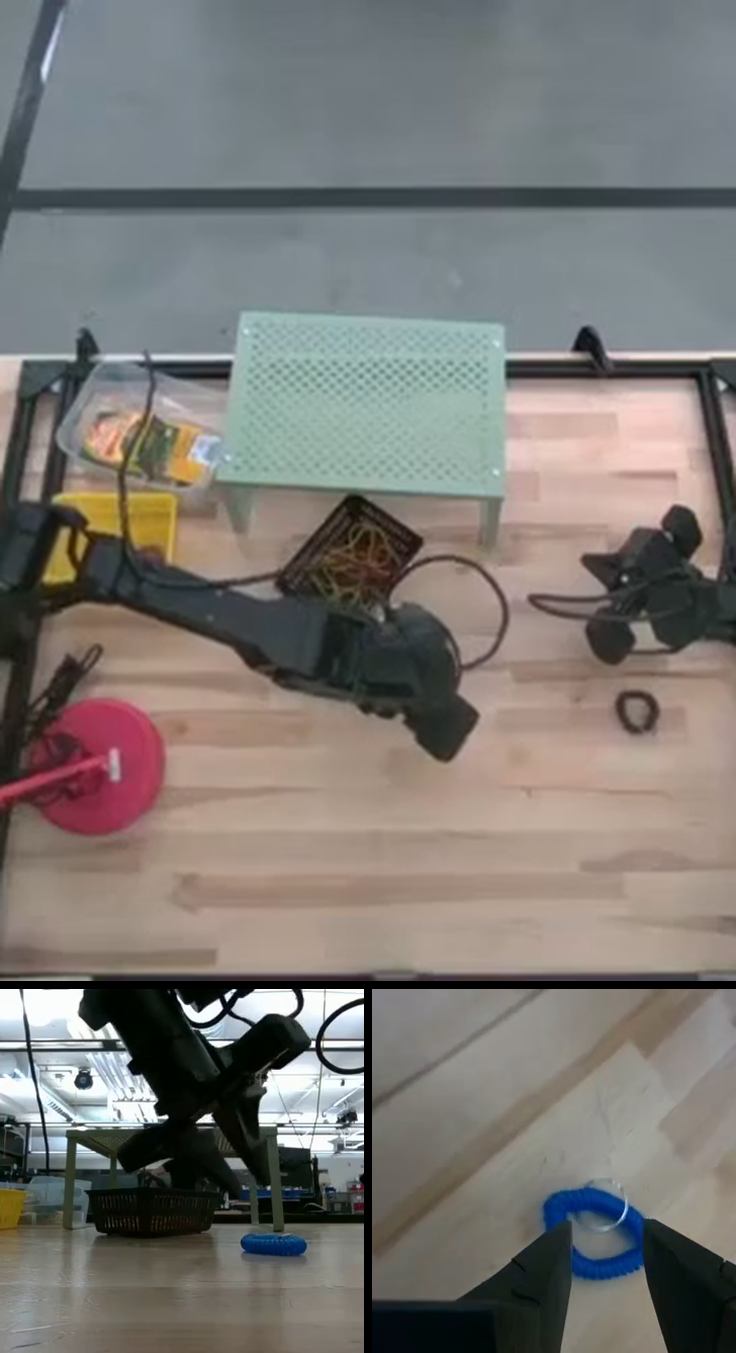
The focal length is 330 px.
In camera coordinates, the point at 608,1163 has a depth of 0.16 m.
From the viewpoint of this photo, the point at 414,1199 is 0.13 m away.
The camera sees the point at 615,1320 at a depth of 0.16 m.
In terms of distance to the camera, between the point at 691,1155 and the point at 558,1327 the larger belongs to the point at 691,1155.
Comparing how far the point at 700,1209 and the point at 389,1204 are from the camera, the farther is the point at 700,1209.
